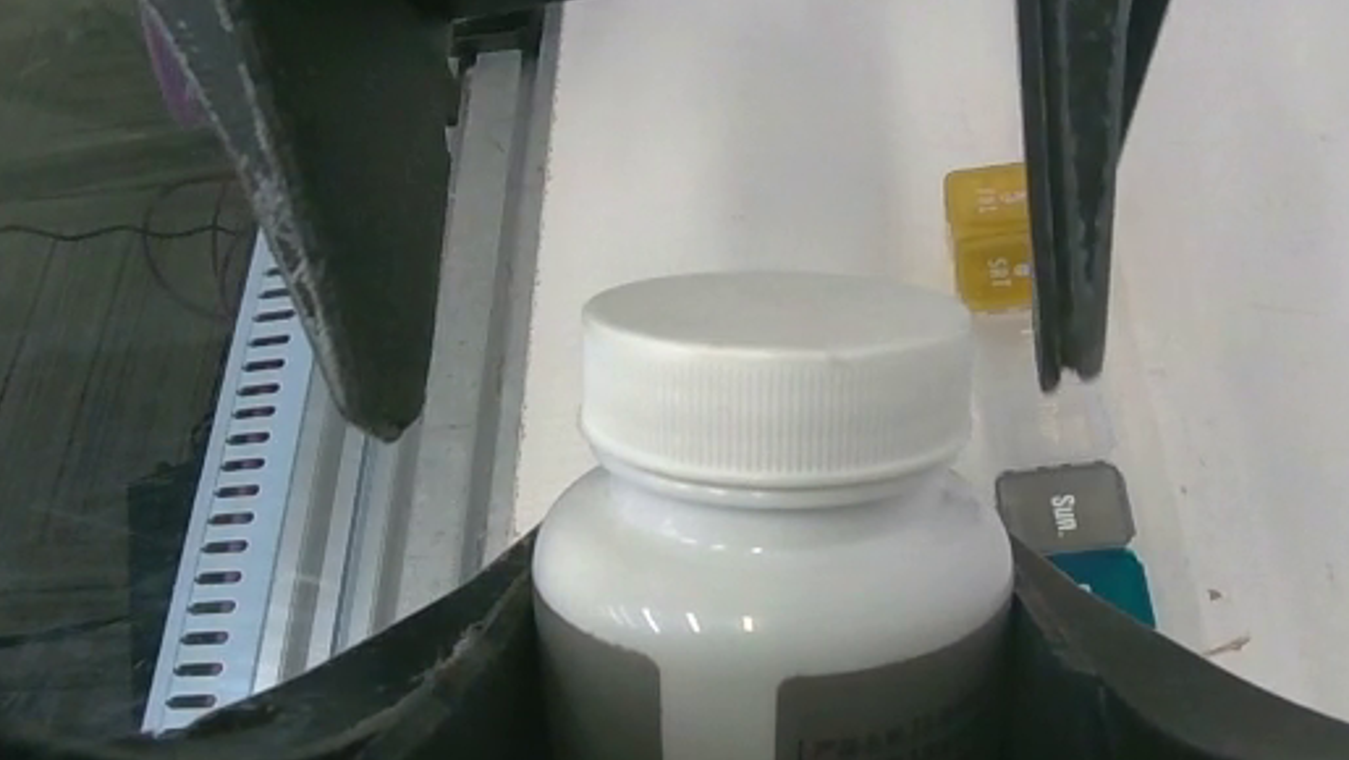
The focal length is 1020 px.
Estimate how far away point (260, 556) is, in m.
0.37
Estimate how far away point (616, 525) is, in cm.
10.1
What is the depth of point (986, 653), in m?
0.10
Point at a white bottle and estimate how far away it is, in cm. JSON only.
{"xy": [771, 580], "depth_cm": 9.2}
